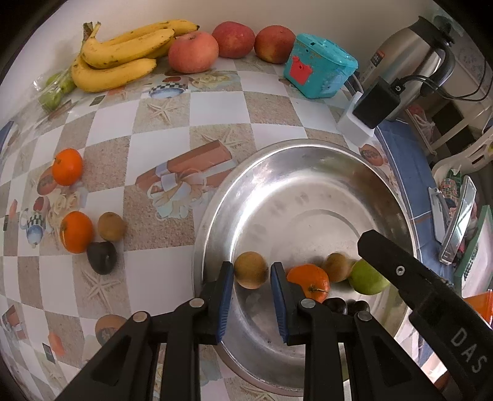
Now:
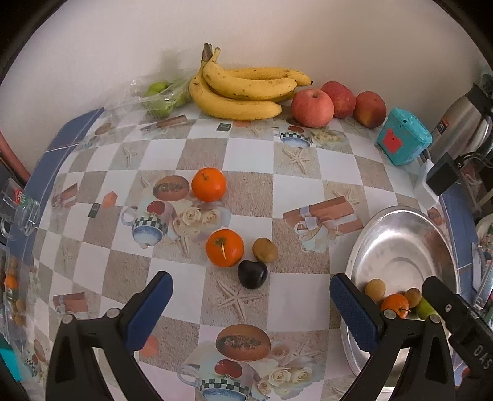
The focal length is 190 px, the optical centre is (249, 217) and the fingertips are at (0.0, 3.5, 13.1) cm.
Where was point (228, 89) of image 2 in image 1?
[98, 60]
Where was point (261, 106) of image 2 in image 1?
[131, 67]
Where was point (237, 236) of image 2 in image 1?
[83, 217]
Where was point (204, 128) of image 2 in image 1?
[80, 107]
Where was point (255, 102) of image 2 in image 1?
[125, 64]
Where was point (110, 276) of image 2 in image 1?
[21, 284]
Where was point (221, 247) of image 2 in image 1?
[62, 233]
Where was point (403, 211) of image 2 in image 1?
[307, 144]
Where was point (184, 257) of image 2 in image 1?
[57, 249]
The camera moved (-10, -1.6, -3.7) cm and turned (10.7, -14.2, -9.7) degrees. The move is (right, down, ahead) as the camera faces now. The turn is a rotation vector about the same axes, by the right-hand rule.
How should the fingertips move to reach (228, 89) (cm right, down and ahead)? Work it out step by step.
In image 1: (98, 60)
Lens distortion: too large to triangulate
Depth by eye ≈ 25.1 cm
Right of the camera ≈ -3.4 cm
Down from the camera ≈ -20.3 cm
Offset = (right, down, depth) - fingertips = (-3.4, -20.3, 25.1) - (0.0, 3.5, 13.1) = (-3.4, -23.8, 12.0) cm
Between the fingers? no
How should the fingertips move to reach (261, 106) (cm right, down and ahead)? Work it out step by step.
In image 1: (131, 67)
Lens distortion: too large to triangulate
Depth by eye ≈ 26.7 cm
Right of the camera ≈ 1.8 cm
Down from the camera ≈ -17.8 cm
Offset = (right, down, depth) - fingertips = (1.8, -17.8, 26.7) - (0.0, 3.5, 13.1) = (1.8, -21.3, 13.6) cm
Between the fingers? no
